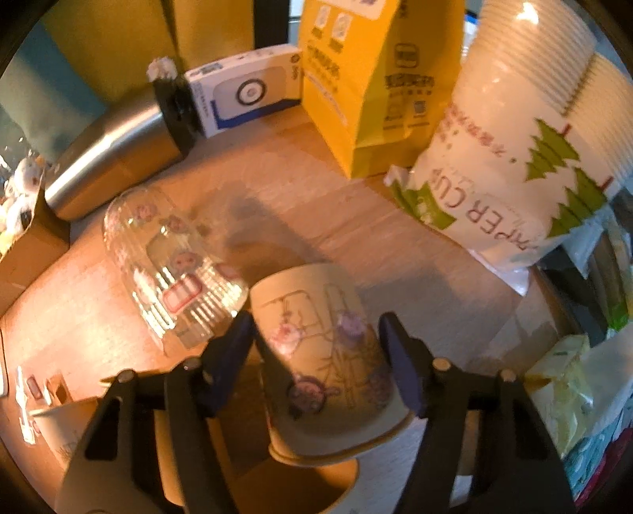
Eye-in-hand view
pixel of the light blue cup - light blue cup not visible
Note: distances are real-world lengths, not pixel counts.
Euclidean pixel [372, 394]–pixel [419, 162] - 18 centimeters
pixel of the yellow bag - [372, 83]
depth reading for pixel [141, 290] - 10 centimeters
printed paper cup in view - yes
